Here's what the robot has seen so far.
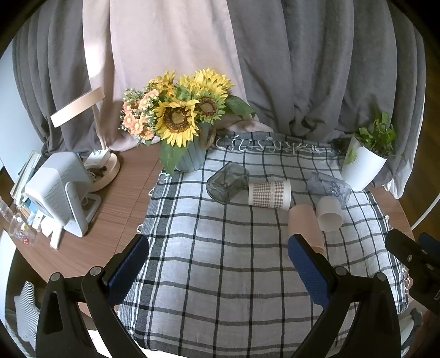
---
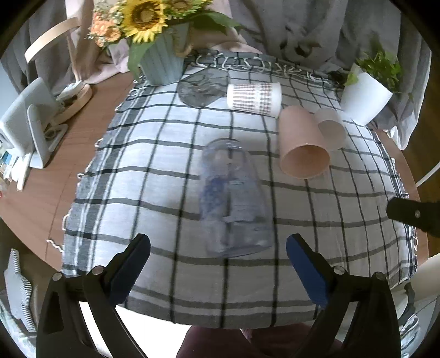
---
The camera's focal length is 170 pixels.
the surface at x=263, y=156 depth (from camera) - 24.9 cm
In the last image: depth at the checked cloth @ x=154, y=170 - 23.1 cm
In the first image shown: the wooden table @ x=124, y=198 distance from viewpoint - 42.2 cm
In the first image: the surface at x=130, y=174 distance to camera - 49.1 cm
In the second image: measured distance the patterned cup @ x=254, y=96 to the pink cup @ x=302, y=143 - 13.2 cm
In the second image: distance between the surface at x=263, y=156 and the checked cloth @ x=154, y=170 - 16.4 cm
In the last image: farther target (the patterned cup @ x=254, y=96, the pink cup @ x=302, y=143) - The patterned cup
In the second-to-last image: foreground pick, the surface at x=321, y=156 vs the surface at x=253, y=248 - The surface at x=253, y=248
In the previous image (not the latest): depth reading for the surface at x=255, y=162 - 50.6 cm
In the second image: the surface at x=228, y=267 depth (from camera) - 17.5 cm
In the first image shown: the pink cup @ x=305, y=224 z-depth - 28.4 cm
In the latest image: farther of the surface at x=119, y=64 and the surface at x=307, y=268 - The surface at x=119, y=64
